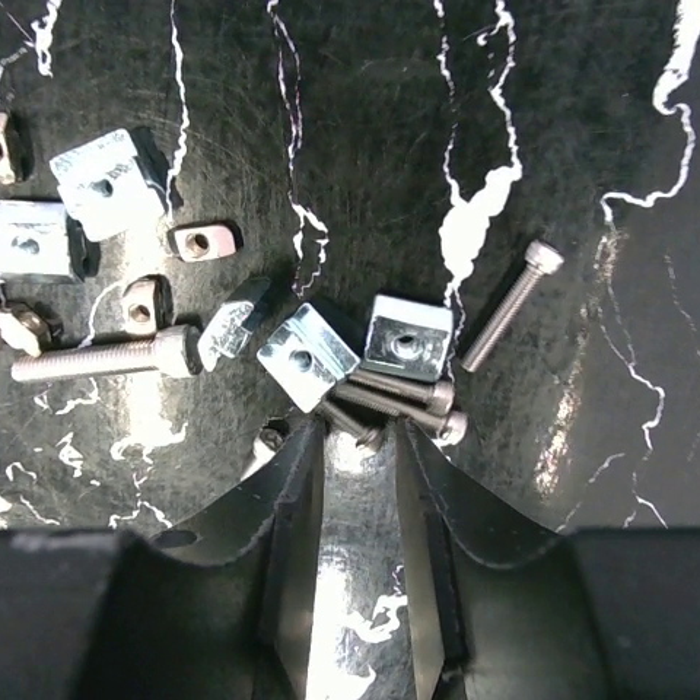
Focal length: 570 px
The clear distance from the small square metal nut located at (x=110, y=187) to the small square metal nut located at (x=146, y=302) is 1.1 centimetres.
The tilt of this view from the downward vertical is 22 deg.
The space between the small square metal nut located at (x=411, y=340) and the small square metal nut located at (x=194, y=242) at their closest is 3.5 centimetres.
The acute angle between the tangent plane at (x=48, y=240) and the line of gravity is 81 deg.
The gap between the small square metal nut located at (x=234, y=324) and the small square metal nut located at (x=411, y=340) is 2.4 centimetres.
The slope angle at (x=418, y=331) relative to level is 10 deg.
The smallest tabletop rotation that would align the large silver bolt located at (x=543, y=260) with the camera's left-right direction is 59 deg.
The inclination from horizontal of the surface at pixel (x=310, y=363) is 19 deg.
